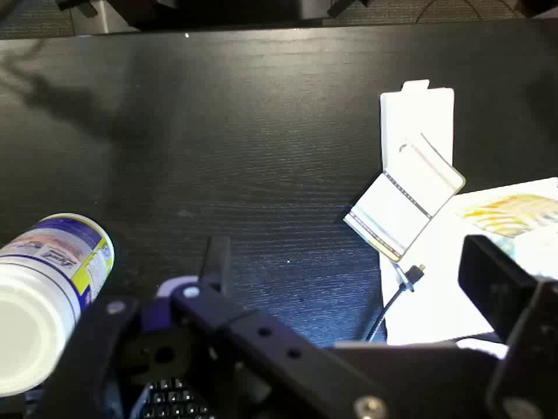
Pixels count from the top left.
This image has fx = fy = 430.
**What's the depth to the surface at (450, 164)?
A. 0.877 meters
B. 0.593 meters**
B.

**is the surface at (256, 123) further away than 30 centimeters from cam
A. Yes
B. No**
A.

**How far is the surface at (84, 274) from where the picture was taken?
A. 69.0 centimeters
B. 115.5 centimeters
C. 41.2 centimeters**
C.

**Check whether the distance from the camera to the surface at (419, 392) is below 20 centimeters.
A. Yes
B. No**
A.

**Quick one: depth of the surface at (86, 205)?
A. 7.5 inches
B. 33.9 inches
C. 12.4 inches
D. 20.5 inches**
D.

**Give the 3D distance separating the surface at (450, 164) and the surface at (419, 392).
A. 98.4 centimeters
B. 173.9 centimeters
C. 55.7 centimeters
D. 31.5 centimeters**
C.

